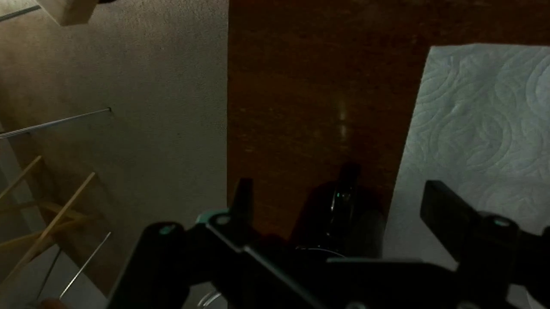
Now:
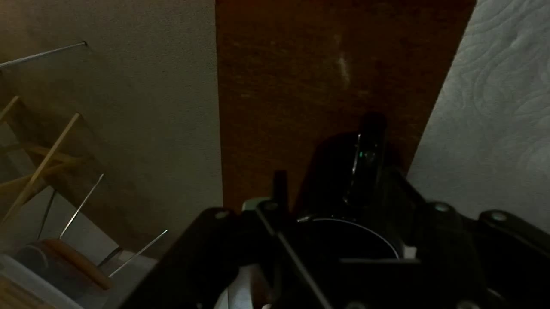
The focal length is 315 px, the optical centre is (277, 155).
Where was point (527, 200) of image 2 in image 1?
hidden
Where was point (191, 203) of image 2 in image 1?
hidden
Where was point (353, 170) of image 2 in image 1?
[332, 208]
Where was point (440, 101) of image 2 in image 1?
[405, 154]
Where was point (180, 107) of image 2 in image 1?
[191, 166]
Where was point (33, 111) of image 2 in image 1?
[53, 170]
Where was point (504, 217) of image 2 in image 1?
on the gripper
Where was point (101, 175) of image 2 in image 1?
[109, 233]
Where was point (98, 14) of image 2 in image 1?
[124, 84]
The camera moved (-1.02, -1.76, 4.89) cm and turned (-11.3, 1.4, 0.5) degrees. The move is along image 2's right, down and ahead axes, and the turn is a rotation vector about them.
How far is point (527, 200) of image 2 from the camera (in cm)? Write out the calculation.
Match in image 1: hidden, so can't triangulate
Depth ~ 24.9 cm
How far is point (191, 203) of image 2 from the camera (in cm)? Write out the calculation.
Match in image 1: hidden, so can't triangulate
Depth ~ 173.0 cm
